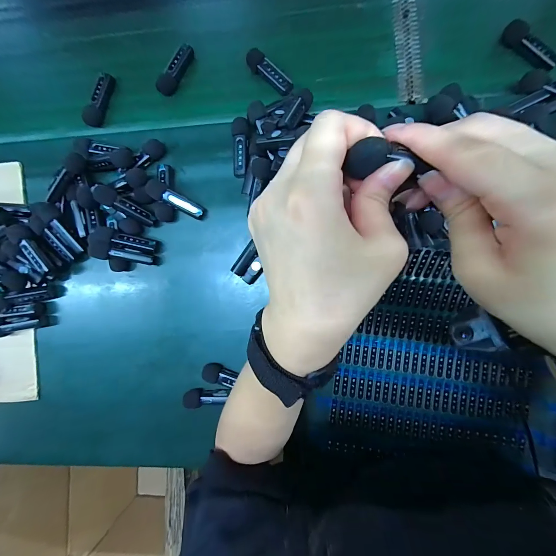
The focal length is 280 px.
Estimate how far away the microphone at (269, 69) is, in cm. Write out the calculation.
Edge pixels: (247, 52), (289, 93)
Real size parallel to the image plane ≈ 6.8 cm
Apparent size = √((289 − 247)² + (93 − 52)²) = 59 px
Depth = focal length × real size / apparent size = 280 × 6.8 / 59 = 32.3 cm
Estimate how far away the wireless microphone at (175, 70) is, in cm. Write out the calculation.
Edge pixels: (188, 44), (161, 94)
Real size parallel to the image plane ≈ 6.7 cm
Apparent size = √((188 − 161)² + (94 − 44)²) = 57 px
Depth = focal length × real size / apparent size = 280 × 6.7 / 57 = 32.9 cm
